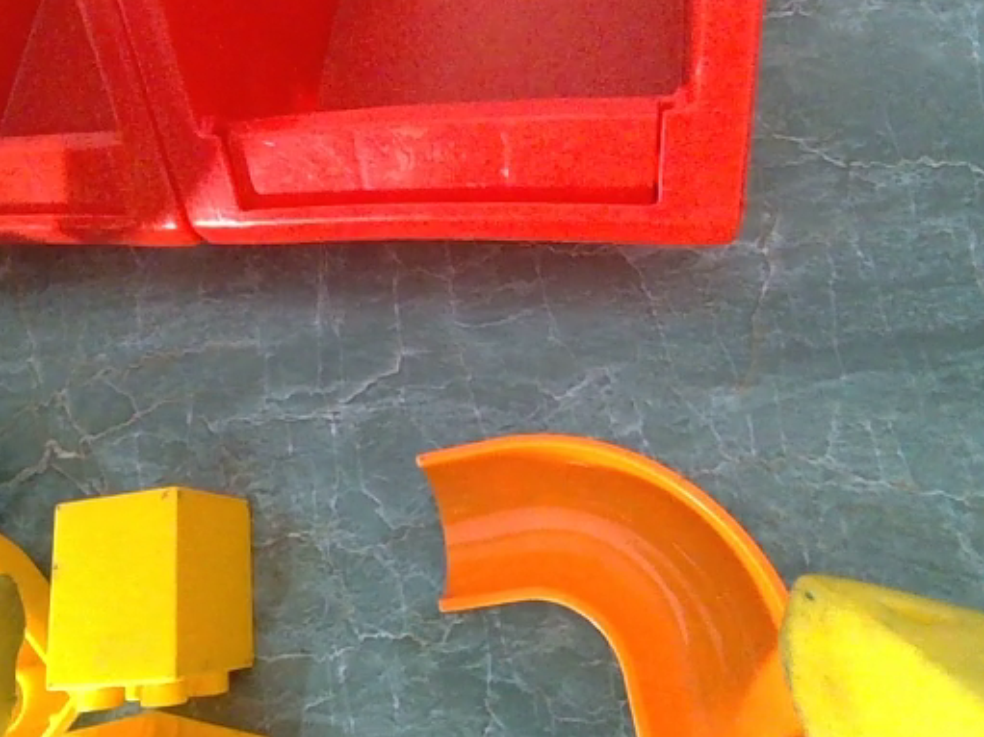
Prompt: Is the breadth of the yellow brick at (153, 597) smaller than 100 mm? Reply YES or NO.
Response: YES.

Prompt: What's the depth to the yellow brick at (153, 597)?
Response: 153 mm.

